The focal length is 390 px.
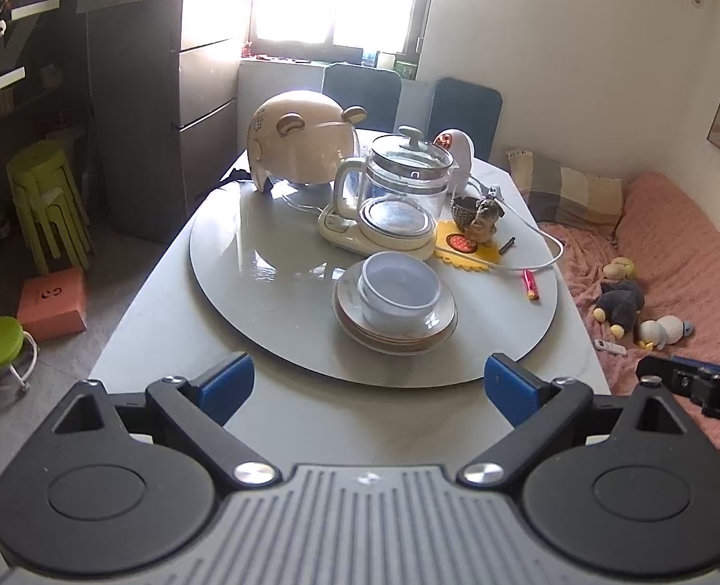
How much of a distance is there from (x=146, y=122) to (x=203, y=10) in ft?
1.772

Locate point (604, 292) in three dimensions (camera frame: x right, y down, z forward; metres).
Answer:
(1.002, 0.011, 1.391)

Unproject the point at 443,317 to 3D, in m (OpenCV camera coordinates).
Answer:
(0.127, 0.039, 0.592)

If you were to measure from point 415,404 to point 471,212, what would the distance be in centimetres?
46.0

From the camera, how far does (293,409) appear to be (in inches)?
20.39

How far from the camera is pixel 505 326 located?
668mm

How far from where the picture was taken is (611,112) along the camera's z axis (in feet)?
5.330

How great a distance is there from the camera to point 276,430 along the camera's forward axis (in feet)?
1.611

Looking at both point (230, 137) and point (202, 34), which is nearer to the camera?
point (202, 34)

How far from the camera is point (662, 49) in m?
1.313

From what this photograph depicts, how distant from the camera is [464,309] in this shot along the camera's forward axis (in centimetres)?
68.5

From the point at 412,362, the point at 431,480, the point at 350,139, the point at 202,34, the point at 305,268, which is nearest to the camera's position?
the point at 431,480

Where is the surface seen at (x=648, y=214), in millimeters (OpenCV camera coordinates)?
(1512, -390, 1616)

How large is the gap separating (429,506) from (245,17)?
218.4 cm

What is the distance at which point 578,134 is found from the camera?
1742 millimetres

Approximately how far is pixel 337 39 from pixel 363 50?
16.1 centimetres

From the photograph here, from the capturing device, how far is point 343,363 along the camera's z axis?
0.568m

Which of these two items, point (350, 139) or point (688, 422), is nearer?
point (688, 422)

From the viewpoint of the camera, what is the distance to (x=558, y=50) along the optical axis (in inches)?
58.81

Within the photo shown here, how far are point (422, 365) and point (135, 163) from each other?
1.664 meters

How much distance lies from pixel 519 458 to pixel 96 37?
6.453 ft

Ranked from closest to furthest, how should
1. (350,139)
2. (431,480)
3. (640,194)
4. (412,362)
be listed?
(431,480) < (412,362) < (350,139) < (640,194)

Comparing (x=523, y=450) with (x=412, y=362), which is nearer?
(x=523, y=450)
